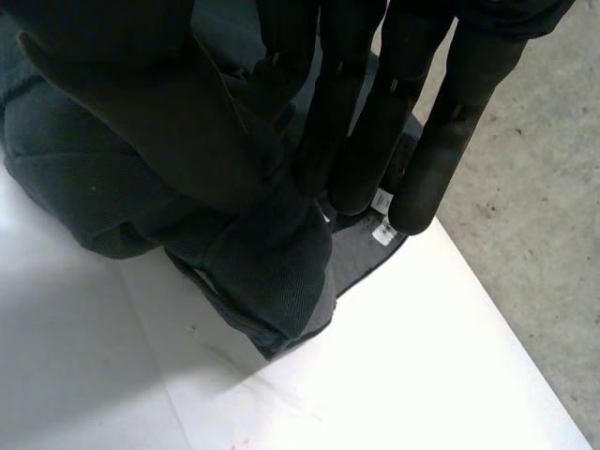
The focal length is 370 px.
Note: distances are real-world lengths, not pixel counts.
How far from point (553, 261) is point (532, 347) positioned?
13.5 centimetres

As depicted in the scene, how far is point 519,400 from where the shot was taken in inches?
17.10

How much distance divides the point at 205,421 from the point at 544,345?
1.781ft

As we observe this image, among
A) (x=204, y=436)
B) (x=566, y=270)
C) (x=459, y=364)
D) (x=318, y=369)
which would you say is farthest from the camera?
(x=566, y=270)

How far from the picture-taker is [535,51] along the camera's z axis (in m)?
0.52

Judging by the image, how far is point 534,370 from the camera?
516mm

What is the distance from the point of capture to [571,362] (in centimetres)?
52.2

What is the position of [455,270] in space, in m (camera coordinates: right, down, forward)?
(0.220, 0.068, 0.512)

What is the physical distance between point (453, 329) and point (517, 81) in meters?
0.38

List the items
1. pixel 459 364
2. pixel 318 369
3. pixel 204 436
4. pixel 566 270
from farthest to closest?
pixel 566 270
pixel 459 364
pixel 318 369
pixel 204 436

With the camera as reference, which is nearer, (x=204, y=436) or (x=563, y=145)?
(x=204, y=436)

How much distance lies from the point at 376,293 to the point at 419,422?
0.367 feet

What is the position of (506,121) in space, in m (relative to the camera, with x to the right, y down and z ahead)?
(0.313, -0.150, 0.546)

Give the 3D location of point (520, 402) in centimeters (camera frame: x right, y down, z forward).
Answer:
(26.5, 21.4, 43.3)

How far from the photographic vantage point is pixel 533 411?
44.4 centimetres

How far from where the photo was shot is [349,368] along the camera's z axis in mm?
282

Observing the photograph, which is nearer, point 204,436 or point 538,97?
point 204,436

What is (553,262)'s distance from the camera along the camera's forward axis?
1.727 ft

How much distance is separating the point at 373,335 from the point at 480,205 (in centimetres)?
36.3

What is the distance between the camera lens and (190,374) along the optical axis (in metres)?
0.20

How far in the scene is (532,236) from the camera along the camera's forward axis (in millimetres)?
540

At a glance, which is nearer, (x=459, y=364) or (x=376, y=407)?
(x=376, y=407)

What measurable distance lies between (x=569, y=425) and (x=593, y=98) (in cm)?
44.0
